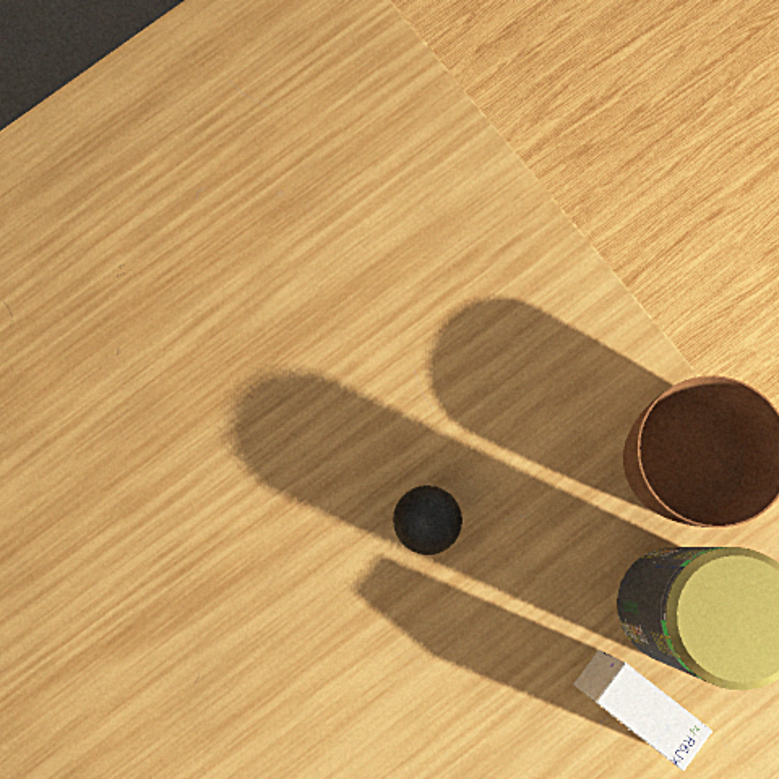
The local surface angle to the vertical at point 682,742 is 90 degrees.
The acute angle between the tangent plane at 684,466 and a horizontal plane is 0 degrees.
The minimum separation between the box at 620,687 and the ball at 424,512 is 10 centimetres.
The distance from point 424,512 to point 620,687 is 14 centimetres.
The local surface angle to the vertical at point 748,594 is 90 degrees.
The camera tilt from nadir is 9 degrees.
